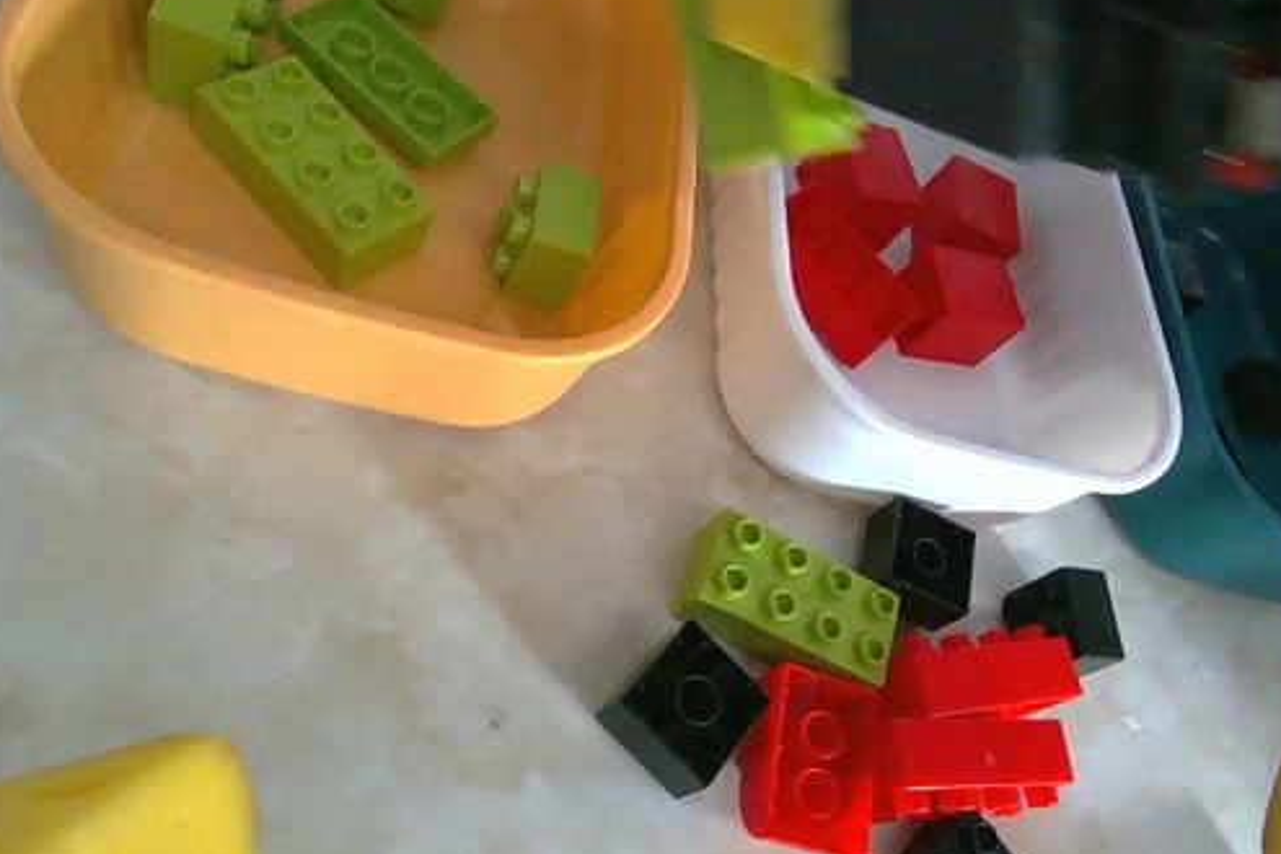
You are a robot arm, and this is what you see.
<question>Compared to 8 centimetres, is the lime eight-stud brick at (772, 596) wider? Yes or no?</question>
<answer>no</answer>
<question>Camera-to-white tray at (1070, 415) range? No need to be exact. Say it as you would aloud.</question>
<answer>thirty-nine centimetres</answer>
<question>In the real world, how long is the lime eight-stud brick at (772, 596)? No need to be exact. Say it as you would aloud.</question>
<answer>seven centimetres</answer>
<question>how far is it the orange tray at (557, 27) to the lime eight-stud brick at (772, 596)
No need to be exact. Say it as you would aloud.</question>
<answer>twenty-three centimetres</answer>
